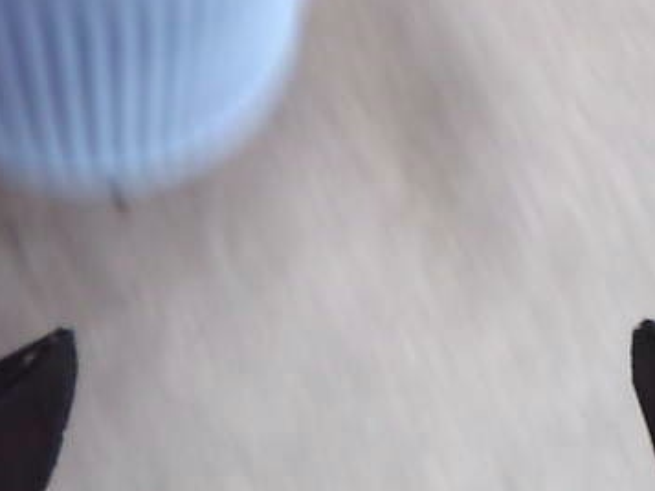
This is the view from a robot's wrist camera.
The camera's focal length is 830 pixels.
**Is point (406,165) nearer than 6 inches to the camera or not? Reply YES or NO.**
NO

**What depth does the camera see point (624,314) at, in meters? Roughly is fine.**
about 0.24 meters

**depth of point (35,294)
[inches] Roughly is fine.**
about 8 inches

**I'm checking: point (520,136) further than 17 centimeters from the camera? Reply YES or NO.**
YES

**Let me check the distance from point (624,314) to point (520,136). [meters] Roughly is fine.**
about 0.06 meters

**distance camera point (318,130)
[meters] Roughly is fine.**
about 0.22 meters

